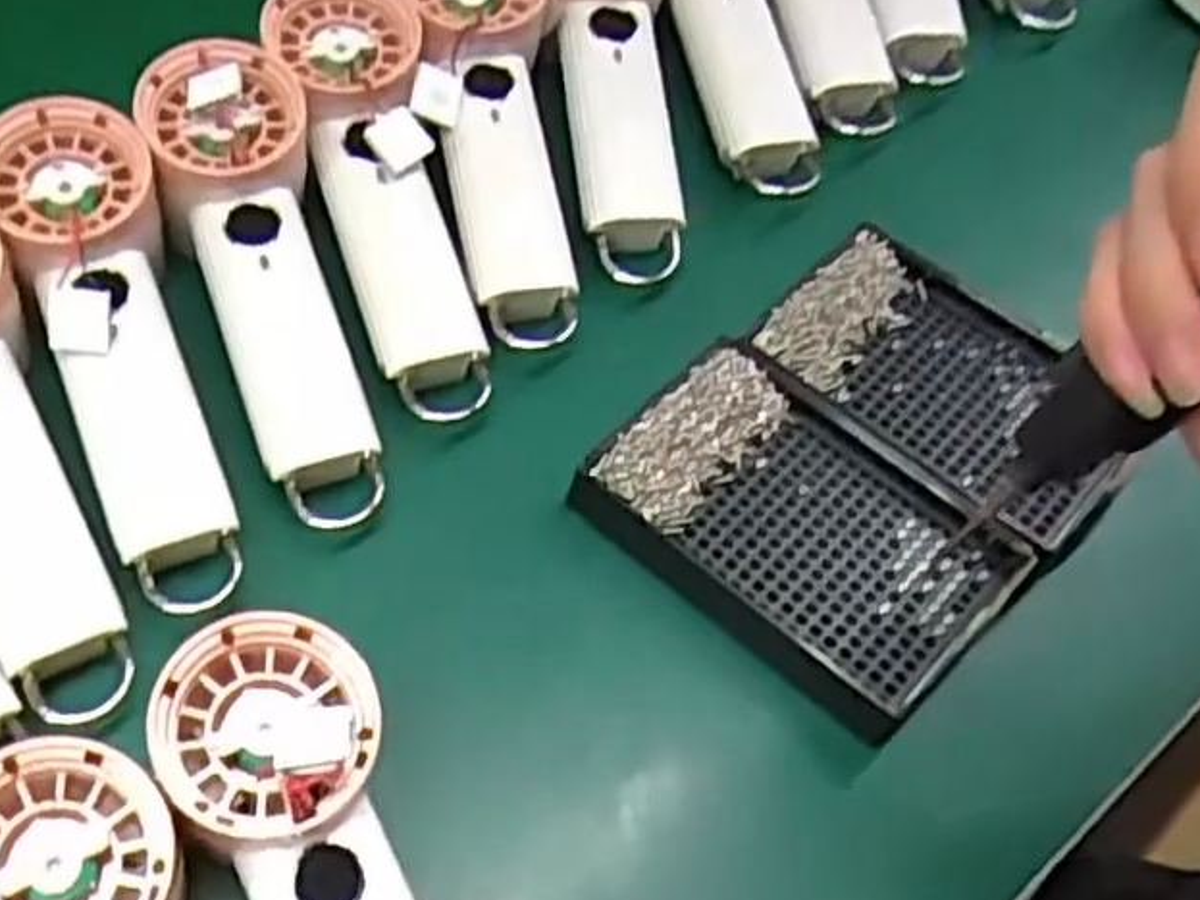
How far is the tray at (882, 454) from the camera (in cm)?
45.6
